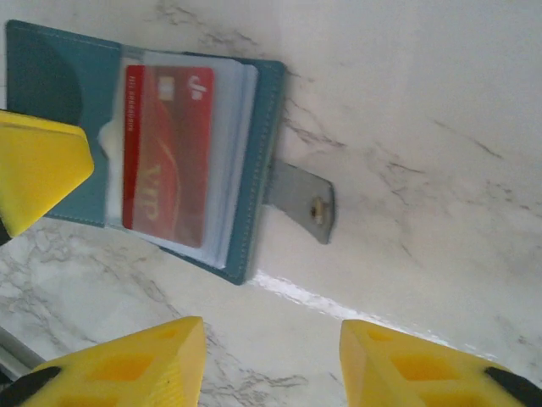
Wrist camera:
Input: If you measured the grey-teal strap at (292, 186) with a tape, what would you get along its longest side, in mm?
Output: Maybe 34 mm.
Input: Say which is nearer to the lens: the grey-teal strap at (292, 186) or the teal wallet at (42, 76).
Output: Going with the grey-teal strap.
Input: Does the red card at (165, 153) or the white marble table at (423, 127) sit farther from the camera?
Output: The red card is farther.
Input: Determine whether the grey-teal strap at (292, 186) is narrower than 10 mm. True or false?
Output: false
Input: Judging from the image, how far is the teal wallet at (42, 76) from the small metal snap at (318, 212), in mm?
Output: I'd say 166 mm.
